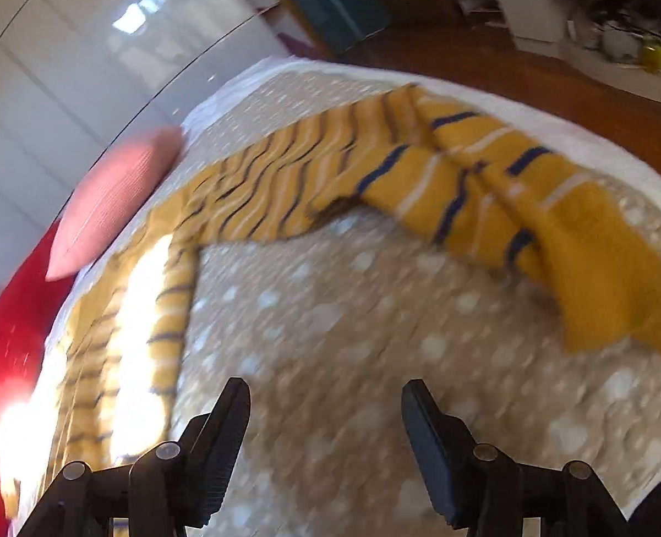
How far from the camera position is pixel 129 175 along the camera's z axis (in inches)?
23.28

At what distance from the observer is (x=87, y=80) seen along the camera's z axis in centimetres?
154.8

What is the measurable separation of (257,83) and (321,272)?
790mm

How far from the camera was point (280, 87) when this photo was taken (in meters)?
0.574

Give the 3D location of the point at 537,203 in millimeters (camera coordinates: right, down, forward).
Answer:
(73, -25, 103)

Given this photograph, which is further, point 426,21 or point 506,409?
point 426,21

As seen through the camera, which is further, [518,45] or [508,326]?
[518,45]

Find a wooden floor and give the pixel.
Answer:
(606, 99)

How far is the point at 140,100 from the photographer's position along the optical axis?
178.4 centimetres

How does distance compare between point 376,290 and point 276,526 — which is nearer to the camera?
point 276,526

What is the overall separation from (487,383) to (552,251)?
54mm

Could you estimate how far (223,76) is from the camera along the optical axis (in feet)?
6.169

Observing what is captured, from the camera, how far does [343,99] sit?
36.8cm

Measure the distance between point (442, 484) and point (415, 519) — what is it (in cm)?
4.8

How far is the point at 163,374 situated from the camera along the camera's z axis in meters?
0.209

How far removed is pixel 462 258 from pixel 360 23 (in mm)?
3441

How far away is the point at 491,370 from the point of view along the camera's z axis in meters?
0.115

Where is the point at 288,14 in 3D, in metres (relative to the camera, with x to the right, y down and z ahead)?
(-0.332, -2.109, 2.210)
